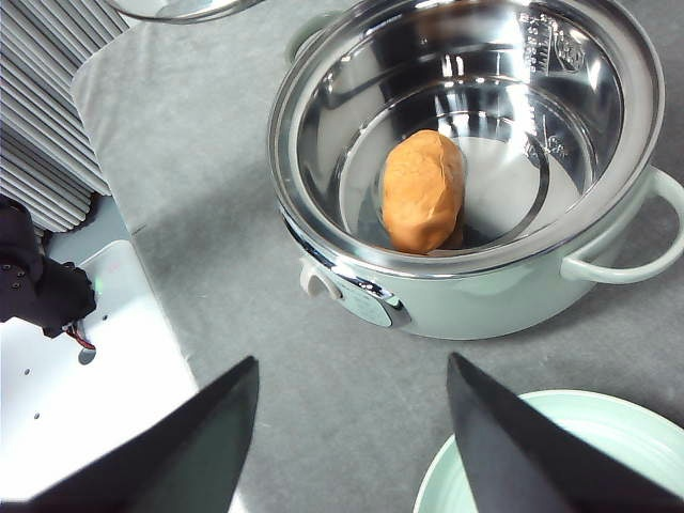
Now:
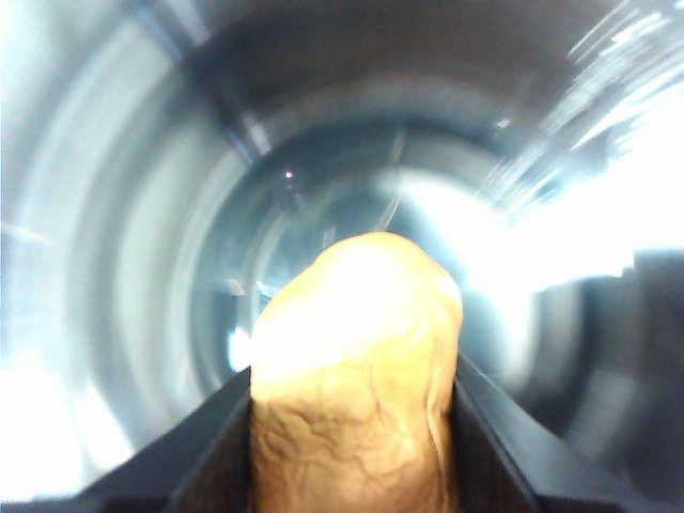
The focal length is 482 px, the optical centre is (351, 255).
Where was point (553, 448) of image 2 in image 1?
on the gripper
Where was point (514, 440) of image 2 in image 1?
on the gripper
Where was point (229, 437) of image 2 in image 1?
on the gripper
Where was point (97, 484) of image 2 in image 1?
on the gripper
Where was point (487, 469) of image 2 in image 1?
on the gripper
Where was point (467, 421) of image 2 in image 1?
on the gripper
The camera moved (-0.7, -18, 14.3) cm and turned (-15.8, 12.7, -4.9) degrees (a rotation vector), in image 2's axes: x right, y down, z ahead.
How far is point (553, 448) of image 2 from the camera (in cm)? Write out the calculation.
Match in image 1: it moves with the camera, so can't triangulate
Depth ≈ 8.1 cm
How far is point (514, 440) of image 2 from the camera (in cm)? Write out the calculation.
Match in image 1: it moves with the camera, so can't triangulate
Depth ≈ 8.3 cm
